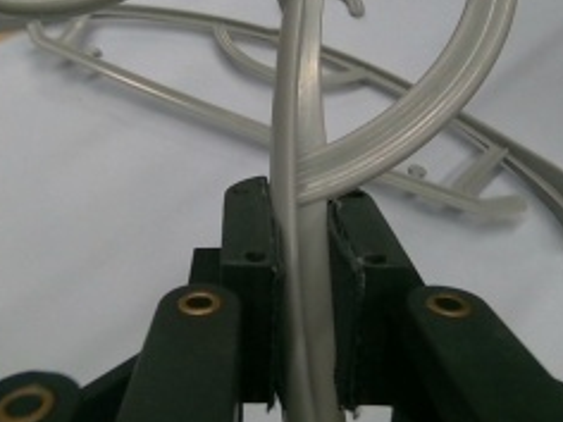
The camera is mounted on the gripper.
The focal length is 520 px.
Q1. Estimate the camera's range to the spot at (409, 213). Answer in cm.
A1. 29.8 centimetres

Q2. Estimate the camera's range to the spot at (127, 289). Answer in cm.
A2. 26.2 centimetres

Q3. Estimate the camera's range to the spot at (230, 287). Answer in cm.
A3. 7.8 centimetres

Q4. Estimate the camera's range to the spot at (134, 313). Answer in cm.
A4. 25.5 centimetres

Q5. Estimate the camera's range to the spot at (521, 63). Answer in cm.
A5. 37.9 centimetres

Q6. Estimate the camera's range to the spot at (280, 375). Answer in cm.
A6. 8.4 centimetres

